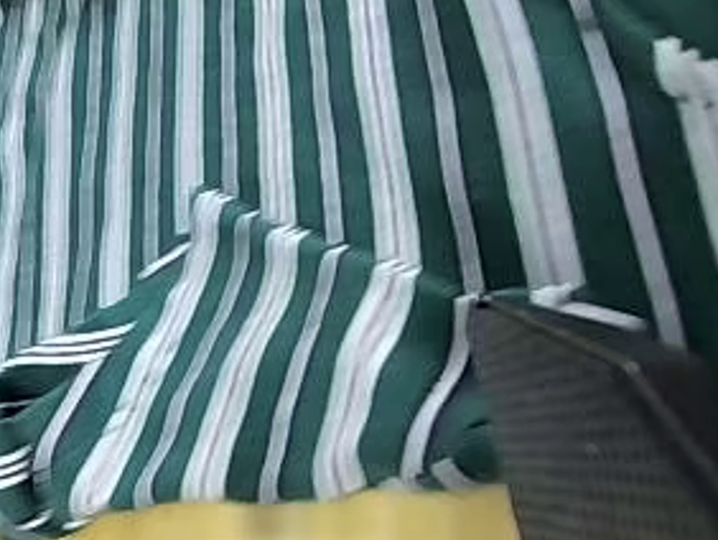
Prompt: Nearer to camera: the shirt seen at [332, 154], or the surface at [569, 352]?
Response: The surface at [569, 352]

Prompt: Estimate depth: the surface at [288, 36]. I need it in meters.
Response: About 0.226 m

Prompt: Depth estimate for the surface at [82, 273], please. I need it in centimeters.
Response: About 24.9 cm

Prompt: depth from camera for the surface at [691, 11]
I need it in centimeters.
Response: About 16.3 cm

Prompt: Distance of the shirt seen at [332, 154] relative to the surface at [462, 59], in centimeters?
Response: About 3.9 cm

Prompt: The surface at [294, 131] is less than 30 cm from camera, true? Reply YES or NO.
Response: YES

